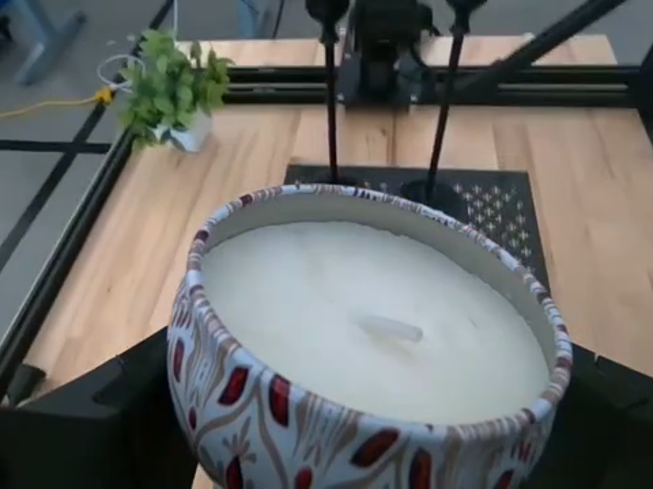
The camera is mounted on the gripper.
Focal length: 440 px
**Question:** How much farther into the scene does point 15,30 lie than point 558,190 (metres)?
**Answer:** approximately 2.157 meters

**Question:** What's the camera depth reading for the patterned bowl at pixel 370,341 (metres)?
**Answer:** approximately 0.082 meters

**Question:** Is point 557,442 nearer to the camera than point 388,288, or the other way round?
**Answer:** point 557,442

**Question:** Which object lies further away from the lens, point 531,215 or point 53,159?
**Answer:** point 53,159

